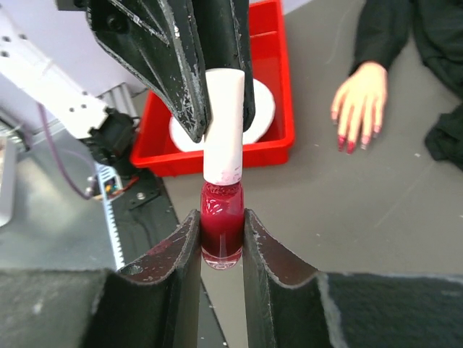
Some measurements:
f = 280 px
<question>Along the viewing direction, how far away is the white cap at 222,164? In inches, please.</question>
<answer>4.6 in from the camera.</answer>
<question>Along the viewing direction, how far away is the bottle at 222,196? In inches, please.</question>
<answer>4.7 in from the camera.</answer>
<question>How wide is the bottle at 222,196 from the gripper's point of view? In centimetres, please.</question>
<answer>1.6 cm, roughly.</answer>
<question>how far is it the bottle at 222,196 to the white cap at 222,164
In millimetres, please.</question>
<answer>Roughly 13 mm in a straight line.</answer>
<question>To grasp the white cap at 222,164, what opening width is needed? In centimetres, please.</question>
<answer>Around 1.4 cm, I'd say.</answer>
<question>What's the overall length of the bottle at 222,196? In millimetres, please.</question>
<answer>My estimate is 89 mm.</answer>
